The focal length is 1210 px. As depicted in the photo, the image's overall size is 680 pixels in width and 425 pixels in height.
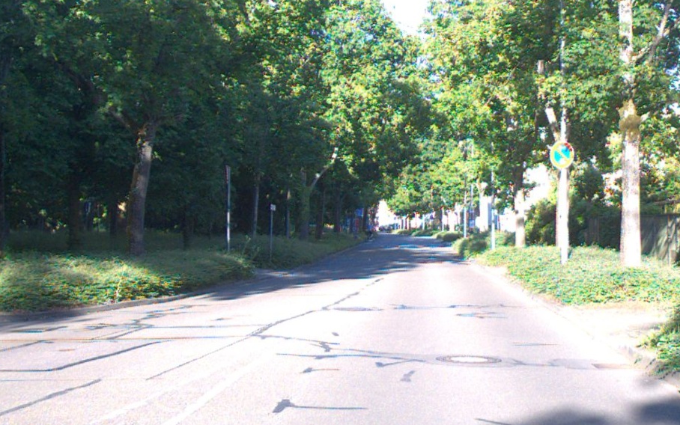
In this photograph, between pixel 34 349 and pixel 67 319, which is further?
pixel 67 319

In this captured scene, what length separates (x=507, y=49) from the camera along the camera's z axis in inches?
1514

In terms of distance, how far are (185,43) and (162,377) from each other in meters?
20.4

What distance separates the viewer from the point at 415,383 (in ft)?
38.4

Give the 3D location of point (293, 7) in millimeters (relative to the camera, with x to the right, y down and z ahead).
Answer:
(-1219, -5164, 32258)

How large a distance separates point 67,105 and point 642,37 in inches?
1034

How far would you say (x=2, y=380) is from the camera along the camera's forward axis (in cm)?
1222

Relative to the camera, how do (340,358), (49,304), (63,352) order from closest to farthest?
(340,358)
(63,352)
(49,304)

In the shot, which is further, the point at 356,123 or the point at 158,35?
the point at 356,123

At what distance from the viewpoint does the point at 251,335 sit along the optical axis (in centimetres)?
1642

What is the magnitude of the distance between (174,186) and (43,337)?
30.7m

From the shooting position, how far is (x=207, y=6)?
27114 mm

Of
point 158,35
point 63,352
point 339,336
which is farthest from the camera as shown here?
point 158,35

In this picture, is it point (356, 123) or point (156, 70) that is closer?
point (156, 70)

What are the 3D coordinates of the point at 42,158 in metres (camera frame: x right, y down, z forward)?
(-10.97, -1.92, 45.79)

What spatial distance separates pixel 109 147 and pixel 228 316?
87.1ft

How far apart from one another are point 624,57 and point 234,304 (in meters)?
9.16

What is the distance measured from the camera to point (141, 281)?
2642 centimetres

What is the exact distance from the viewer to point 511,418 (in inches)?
383

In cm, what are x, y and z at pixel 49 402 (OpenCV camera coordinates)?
(-244, 153, 1042)

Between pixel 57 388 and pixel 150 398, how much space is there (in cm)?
131

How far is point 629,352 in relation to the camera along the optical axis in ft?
50.1

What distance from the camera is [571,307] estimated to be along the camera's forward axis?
2170 centimetres
